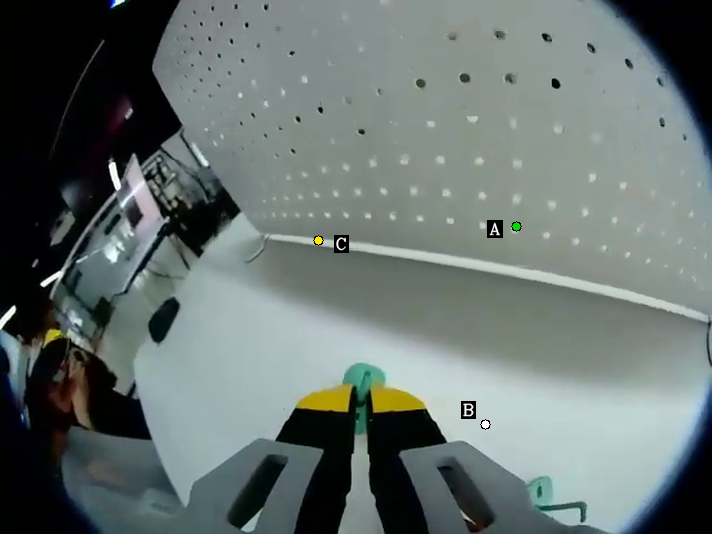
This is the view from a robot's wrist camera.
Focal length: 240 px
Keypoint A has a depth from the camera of 0.14 metres.
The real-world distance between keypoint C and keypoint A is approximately 0.23 metres.
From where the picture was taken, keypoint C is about 0.29 metres away.
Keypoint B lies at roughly 0.11 metres from the camera.
